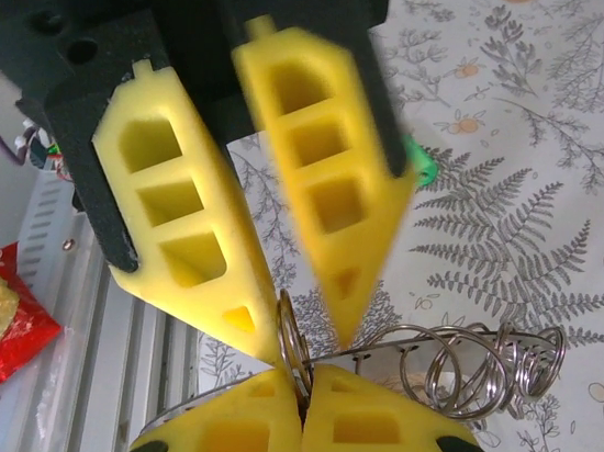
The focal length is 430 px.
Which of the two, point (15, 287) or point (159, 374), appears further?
point (15, 287)

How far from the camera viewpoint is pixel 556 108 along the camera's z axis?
0.295m

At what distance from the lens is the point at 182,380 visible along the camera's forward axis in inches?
9.93

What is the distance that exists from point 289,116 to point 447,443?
0.061 meters

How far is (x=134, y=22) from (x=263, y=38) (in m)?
0.028

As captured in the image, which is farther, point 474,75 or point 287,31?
point 474,75

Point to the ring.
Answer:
(287,326)

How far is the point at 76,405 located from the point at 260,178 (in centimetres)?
18.7

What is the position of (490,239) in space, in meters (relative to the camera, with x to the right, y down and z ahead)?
(0.111, 0.008, 0.254)

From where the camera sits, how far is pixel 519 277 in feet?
0.784

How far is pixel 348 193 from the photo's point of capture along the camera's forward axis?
8.7 centimetres

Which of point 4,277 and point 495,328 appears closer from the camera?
point 495,328

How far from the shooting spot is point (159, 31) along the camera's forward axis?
0.087 metres

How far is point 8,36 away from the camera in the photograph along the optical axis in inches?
3.27

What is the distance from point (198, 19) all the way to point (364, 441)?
9.3cm

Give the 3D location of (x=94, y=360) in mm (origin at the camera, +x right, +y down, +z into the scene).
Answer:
(-129, 84, 264)

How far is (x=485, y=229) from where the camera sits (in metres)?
0.258

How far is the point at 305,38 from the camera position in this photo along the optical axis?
3.25 inches
